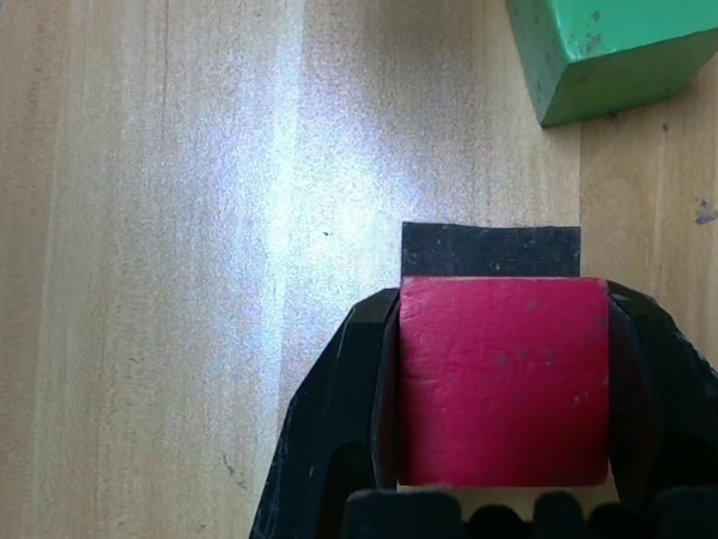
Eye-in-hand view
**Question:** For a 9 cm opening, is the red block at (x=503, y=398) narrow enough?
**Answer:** yes

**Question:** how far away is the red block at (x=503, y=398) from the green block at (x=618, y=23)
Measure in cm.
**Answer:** 8.2

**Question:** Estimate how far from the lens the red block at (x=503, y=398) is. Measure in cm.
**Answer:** 10.6

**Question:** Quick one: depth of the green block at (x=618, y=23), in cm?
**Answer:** 11.7

